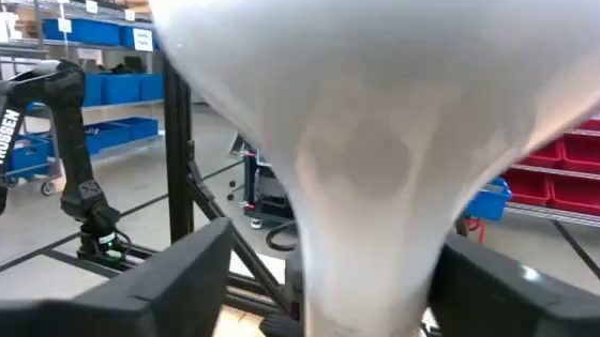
Operator: Could you estimate how far pixel (178, 141) is from the camera in inches? Answer in JSON.
Robot: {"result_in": 21.4}
Operator: Pixel (321, 141) — depth in inches? Answer in JSON.
Robot: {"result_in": 2.4}
Operator: Taking 50 inches as the threshold, is pixel (268, 197) beyond it from the camera? Answer in JSON.
Robot: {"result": true}
Operator: Need the farther of pixel (404, 277) and pixel (504, 254) from the camera. Answer in JSON.
Robot: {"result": "pixel (504, 254)"}
Operator: dist pixel (321, 141) to pixel (178, 141) in inches? Answer in JSON.
Robot: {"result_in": 20.6}
Operator: ok so pixel (399, 227) and pixel (76, 104), which one is further away from the camera in this shot
Answer in JSON.
Robot: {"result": "pixel (76, 104)"}
Operator: How far would I have to move to get from pixel (504, 254) to pixel (268, 197) in a straight line in inches? Answer in JSON.
Robot: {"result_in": 66.1}
